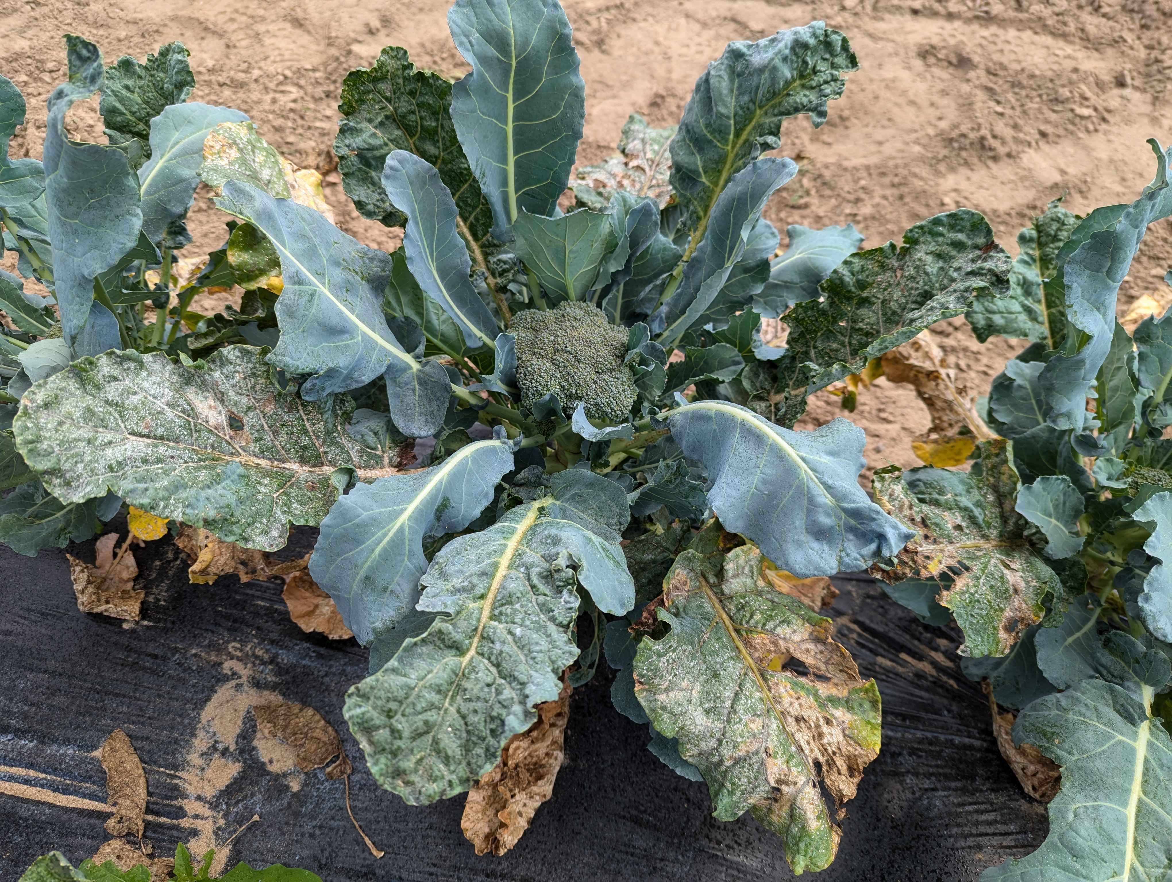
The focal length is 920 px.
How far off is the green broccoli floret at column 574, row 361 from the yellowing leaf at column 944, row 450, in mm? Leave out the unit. 423
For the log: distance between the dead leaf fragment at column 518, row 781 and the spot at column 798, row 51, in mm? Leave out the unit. 597
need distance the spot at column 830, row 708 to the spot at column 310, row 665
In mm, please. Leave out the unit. 413
